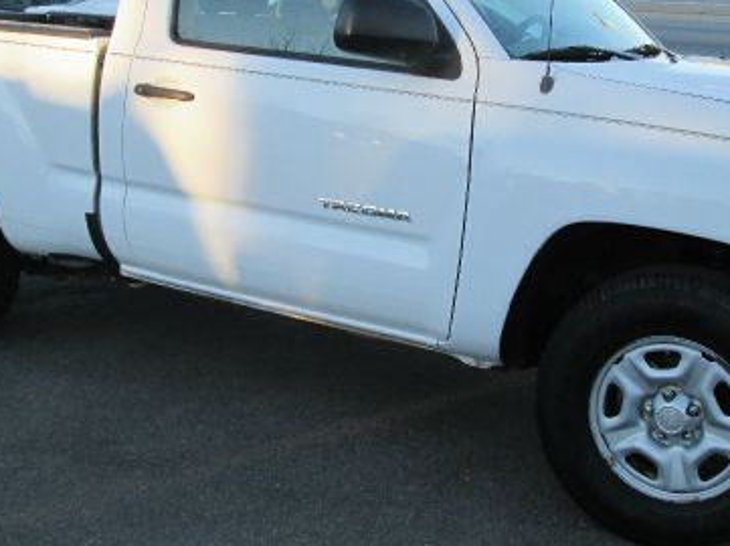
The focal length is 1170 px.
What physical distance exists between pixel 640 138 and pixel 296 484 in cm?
154

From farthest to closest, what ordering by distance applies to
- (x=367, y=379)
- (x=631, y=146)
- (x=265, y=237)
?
1. (x=367, y=379)
2. (x=265, y=237)
3. (x=631, y=146)

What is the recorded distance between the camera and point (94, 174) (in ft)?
14.2

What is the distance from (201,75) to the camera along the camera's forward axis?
3.99 metres

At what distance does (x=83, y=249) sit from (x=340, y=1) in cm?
142

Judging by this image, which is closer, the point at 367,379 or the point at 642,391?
the point at 642,391

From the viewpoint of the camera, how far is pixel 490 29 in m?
3.55

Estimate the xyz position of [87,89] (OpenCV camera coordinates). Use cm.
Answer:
(-101, -67, 427)

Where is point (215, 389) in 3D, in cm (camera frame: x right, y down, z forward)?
(-58, 45, 459)

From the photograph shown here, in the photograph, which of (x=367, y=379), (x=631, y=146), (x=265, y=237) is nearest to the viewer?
(x=631, y=146)

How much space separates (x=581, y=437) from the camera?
3.38m

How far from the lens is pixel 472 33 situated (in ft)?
11.5

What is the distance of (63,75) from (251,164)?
93 cm

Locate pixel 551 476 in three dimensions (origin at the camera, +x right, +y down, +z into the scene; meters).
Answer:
(0.61, 0.66, 3.84)

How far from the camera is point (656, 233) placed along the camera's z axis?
3.29m

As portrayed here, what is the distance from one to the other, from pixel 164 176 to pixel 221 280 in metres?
0.42

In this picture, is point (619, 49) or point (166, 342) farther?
point (166, 342)

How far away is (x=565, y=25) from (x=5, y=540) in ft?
7.87

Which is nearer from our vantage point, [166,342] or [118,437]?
[118,437]

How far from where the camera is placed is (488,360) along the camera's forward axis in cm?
363

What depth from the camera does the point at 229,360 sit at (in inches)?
194

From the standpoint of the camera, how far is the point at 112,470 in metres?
3.87

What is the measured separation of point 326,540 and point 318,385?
1287 mm
